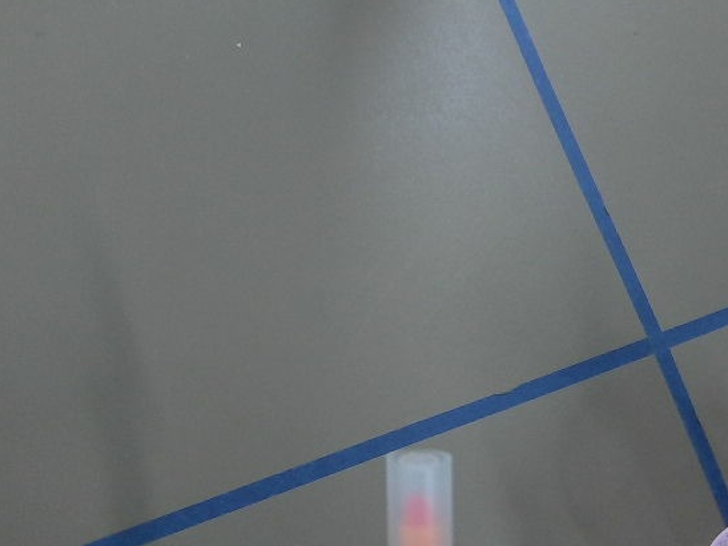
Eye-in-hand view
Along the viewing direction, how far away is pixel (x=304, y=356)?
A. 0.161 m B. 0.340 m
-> B
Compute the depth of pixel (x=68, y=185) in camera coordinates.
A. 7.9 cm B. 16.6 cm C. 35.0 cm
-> C
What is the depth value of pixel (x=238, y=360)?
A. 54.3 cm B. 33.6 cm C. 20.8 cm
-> B
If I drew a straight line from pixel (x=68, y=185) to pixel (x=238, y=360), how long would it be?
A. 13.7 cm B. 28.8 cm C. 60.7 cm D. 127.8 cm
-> A
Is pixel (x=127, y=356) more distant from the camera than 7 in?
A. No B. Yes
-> B
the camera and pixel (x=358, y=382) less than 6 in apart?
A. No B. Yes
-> A
